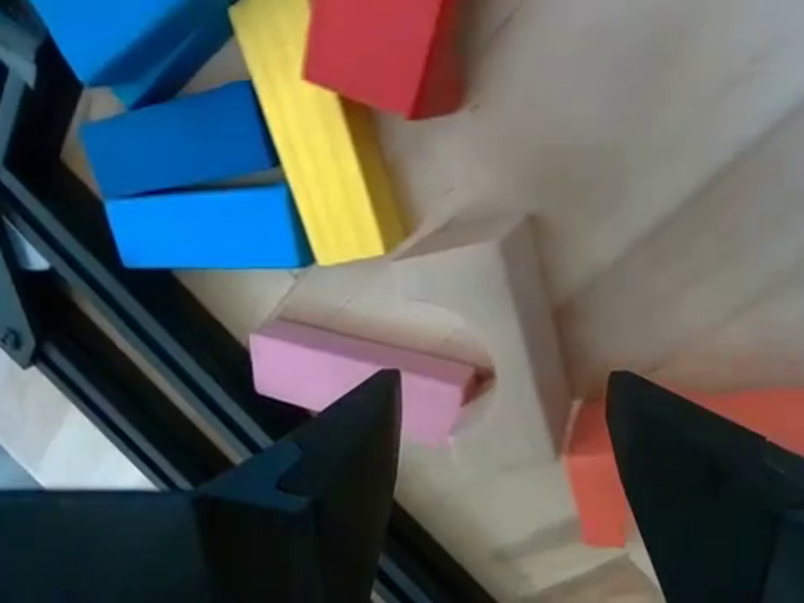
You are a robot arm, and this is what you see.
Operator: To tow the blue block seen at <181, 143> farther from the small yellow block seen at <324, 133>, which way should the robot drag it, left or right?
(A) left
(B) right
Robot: (A) left
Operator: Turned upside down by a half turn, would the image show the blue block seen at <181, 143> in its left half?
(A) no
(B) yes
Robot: (A) no
